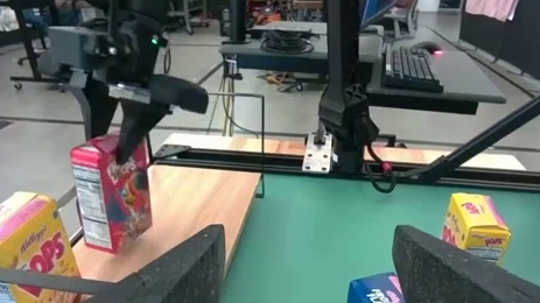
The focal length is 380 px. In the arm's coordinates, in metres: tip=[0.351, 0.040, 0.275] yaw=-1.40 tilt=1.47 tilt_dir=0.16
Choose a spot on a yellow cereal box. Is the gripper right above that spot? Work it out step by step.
Yellow cereal box: pixel (14, 239)
Spot straight below the gripper: below the image
Gap right in the image ≈ -0.218 m
Gap up in the image ≈ 0.155 m
Image right, in the arm's axes = (cos(yaw), sin(yaw)) = (cos(-1.40), sin(-1.40)) = (0.170, -0.985)
Image up, in the arm's axes = (-sin(yaw), cos(yaw)) = (0.985, 0.170)
Move = gap right × image right + gap up × image up = -0.218 × (0.170, -0.985) + 0.155 × (0.985, 0.170) = (0.116, 0.241) m
New position = tip + move = (0.351, 0.040) + (0.116, 0.241) = (0.467, 0.281) m
Length of the move = √(0.116² + 0.241²) = 0.267 m
Lined up (within 0.02 m)? 0.267 ≥ 0.02, so no
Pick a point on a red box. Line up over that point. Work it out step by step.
Red box: pixel (113, 196)
Spot straight below the gripper: below the image
Gap right in the image ≈ -0.190 m
Gap up in the image ≈ 0.276 m
Image right, in the arm's axes = (cos(yaw), sin(yaw)) = (cos(-1.40), sin(-1.40)) = (0.170, -0.985)
Image up, in the arm's axes = (-sin(yaw), cos(yaw)) = (0.985, 0.170)
Move = gap right × image right + gap up × image up = -0.190 × (0.170, -0.985) + 0.276 × (0.985, 0.170) = (0.240, 0.234) m
New position = tip + move = (0.351, 0.040) + (0.240, 0.234) = (0.591, 0.274) m
Length of the move = √(0.240² + 0.234²) = 0.335 m
Already lined up (within 0.02 m)? 0.335 ≥ 0.02, so no
